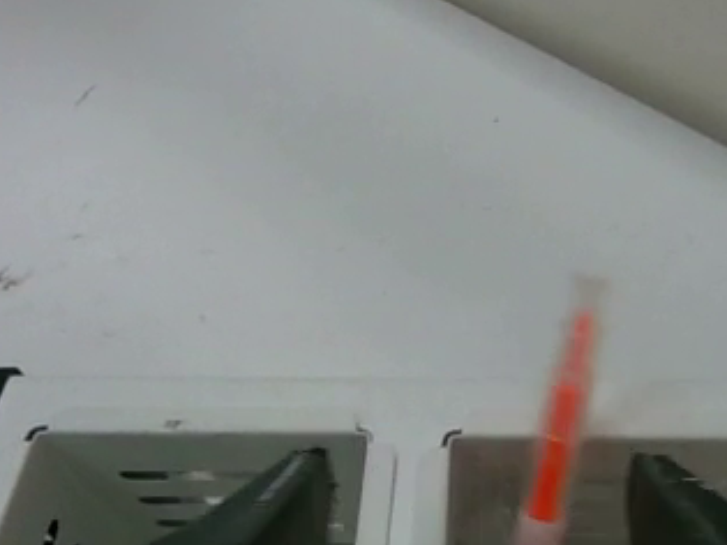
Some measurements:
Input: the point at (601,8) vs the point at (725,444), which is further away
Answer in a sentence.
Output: That's the point at (601,8).
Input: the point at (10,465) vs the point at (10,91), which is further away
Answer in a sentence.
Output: That's the point at (10,91).
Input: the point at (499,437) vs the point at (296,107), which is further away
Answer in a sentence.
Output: That's the point at (296,107).
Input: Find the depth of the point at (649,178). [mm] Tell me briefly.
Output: 419 millimeters, roughly.
